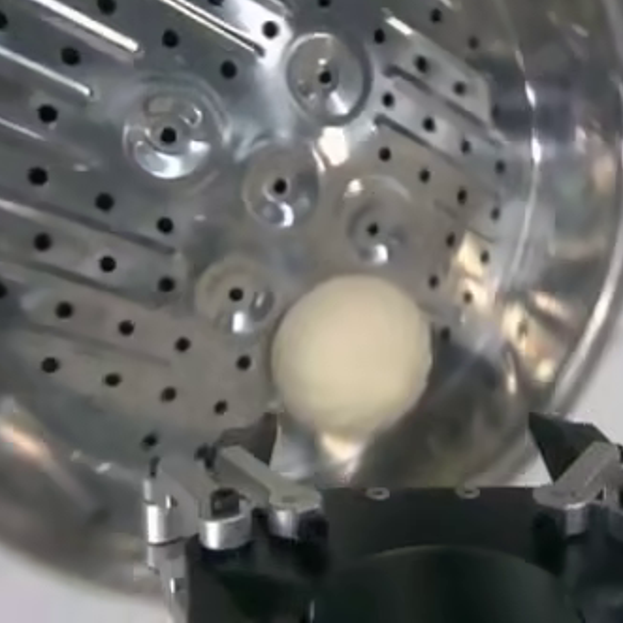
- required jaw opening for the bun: 7.8cm
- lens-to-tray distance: 25.2cm
